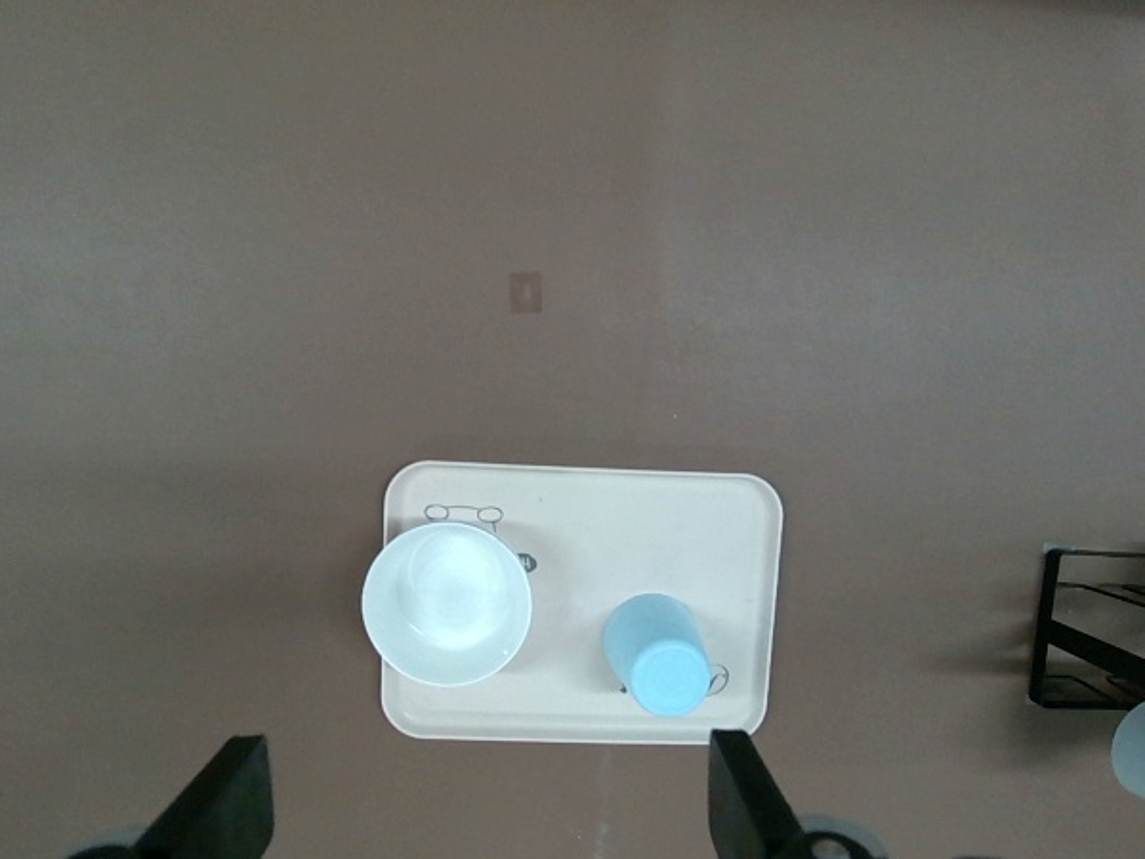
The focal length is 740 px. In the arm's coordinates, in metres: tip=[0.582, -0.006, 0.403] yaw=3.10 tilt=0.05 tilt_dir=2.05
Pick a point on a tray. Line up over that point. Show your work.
Tray: pixel (600, 535)
Where the gripper would land: (514, 479)
Offset right in the picture ≈ 0.065 m
Offset up in the picture ≈ -0.045 m
Picture right, in the arm's axes = (cos(yaw), sin(yaw)) = (cos(3.10), sin(3.10)) = (-0.999, 0.042)
Picture up, in the arm's axes = (-sin(yaw), cos(yaw)) = (-0.042, -0.999)
Move = offset right * picture right + offset up * picture up = 0.065 * (-0.999, 0.042) + (-0.045) * (-0.042, -0.999) = (-0.063, 0.048) m
New position = tip + move = (0.582, -0.006) + (-0.063, 0.048) = (0.519, 0.042) m
Distance to move = sqrt((-0.063)^2 + 0.048^2) = 0.079 m
Already lined up (within 0.02 m)? 0.079 >= 0.02, so no
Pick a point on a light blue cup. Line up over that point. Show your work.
Light blue cup: pixel (651, 634)
Where the gripper would land: (514, 479)
Offset right in the picture ≈ 0.093 m
Offset up in the picture ≈ -0.101 m
Picture right, in the arm's axes = (cos(yaw), sin(yaw)) = (cos(3.10), sin(3.10)) = (-0.999, 0.042)
Picture up, in the arm's axes = (-sin(yaw), cos(yaw)) = (-0.042, -0.999)
Move = offset right * picture right + offset up * picture up = 0.093 * (-0.999, 0.042) + (-0.101) * (-0.042, -0.999) = (-0.089, 0.105) m
New position = tip + move = (0.582, -0.006) + (-0.089, 0.105) = (0.493, 0.099) m
Distance to move = sqrt((-0.089)^2 + 0.105^2) = 0.138 m
Already lined up (within 0.02 m)? 0.138 >= 0.02, so no
